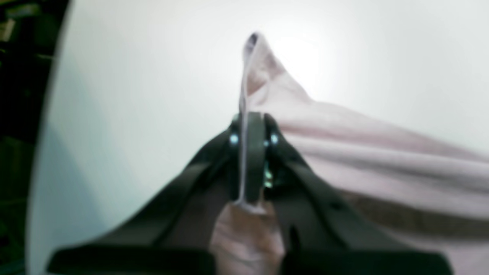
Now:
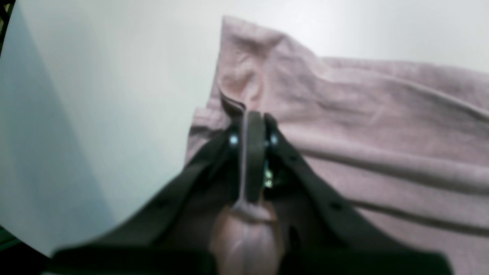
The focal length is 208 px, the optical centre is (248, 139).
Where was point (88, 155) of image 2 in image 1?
hidden
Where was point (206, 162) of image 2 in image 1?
on the gripper
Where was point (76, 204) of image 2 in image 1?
out of view
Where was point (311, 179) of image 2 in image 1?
on the gripper
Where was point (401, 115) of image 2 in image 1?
hidden
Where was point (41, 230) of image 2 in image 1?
out of view
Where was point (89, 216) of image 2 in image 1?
out of view
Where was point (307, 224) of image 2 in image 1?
on the gripper
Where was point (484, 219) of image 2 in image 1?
out of view
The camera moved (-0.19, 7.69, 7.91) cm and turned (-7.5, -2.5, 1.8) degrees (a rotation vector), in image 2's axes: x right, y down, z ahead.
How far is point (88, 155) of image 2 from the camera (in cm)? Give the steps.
Same point in image 1: hidden, so can't triangulate
Depth ~ 14.8 cm
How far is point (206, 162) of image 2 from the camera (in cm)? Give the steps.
Same point in image 1: it moves with the camera, so can't triangulate
Depth ~ 8.4 cm
